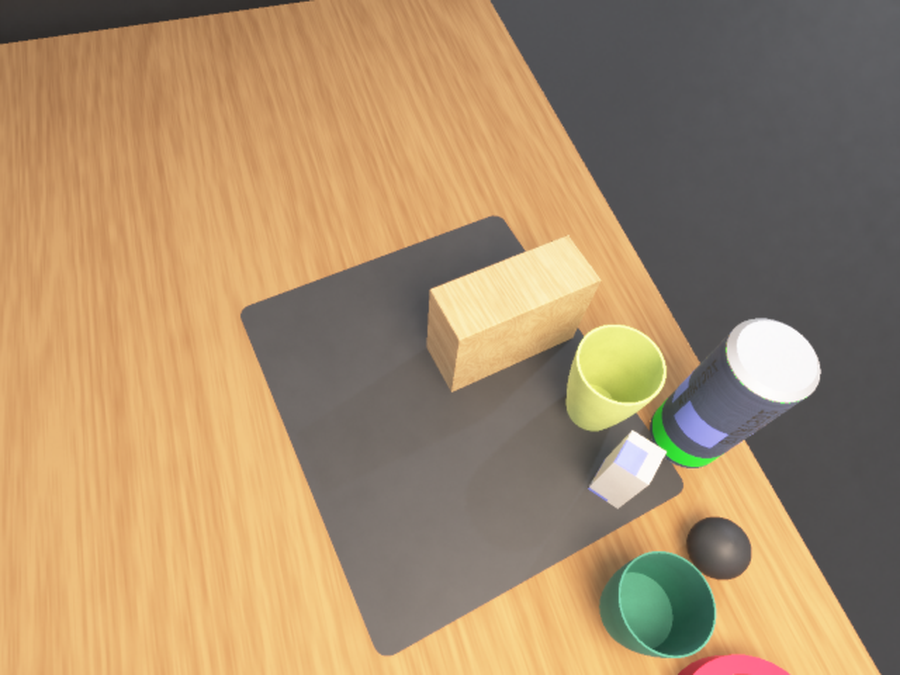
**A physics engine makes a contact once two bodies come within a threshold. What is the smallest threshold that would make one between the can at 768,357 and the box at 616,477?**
0.028 metres.

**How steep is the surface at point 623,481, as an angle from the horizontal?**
90 deg.

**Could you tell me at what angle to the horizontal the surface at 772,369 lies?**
0 deg.

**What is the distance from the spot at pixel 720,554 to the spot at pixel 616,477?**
0.079 metres.

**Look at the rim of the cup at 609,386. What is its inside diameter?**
0.056 metres.

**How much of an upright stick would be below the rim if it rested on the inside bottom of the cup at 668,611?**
0.052 metres.

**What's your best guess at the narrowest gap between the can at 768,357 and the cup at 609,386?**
0.015 metres.

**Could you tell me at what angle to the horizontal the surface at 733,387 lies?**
90 deg.

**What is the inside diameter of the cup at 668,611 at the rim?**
0.054 metres.

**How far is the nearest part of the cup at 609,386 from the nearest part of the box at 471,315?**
0.028 metres.

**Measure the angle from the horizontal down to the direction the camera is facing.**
61 deg.

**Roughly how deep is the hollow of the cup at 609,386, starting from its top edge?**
0.073 metres.

